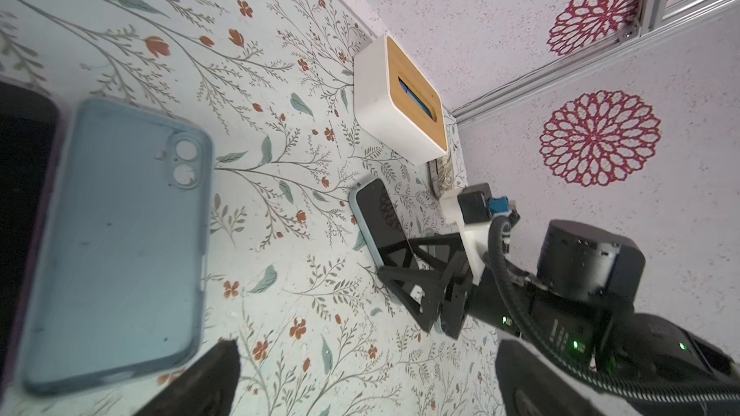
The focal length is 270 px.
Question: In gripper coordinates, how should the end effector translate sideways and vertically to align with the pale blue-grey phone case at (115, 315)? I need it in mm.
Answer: It's 142 mm to the left and 34 mm down.

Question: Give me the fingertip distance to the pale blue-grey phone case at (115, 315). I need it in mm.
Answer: It's 153 mm.

